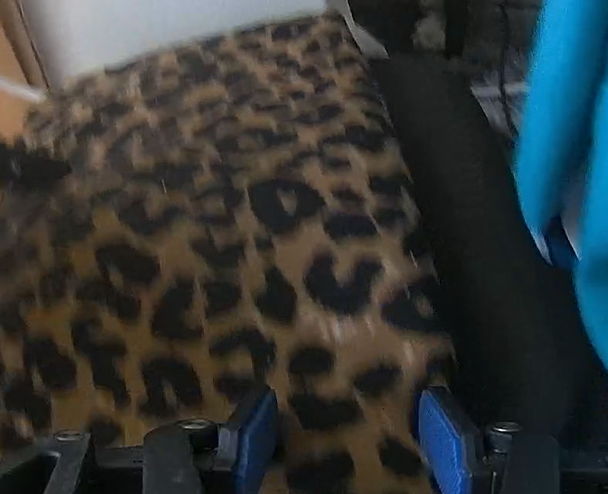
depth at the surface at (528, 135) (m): 0.211
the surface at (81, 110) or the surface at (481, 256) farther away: surface at (81, 110)
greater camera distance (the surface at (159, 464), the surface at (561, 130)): surface at (561, 130)
